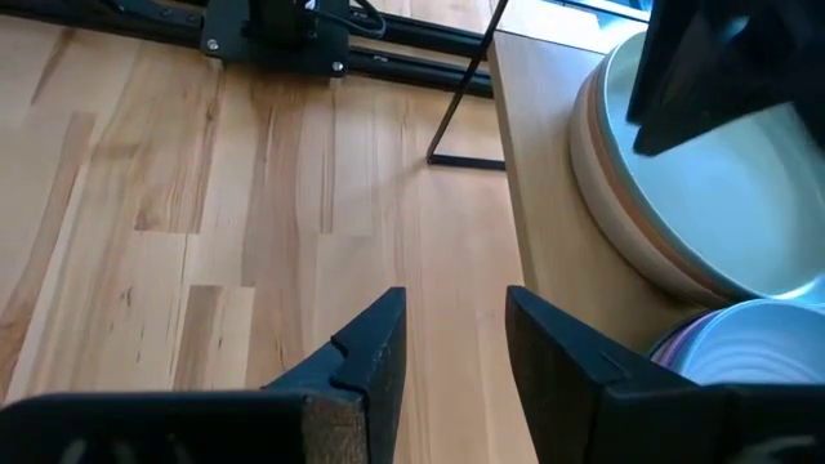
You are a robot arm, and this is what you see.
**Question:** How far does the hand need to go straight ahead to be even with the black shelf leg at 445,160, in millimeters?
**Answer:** Approximately 310 millimeters.

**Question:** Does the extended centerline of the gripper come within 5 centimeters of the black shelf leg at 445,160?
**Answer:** Yes.

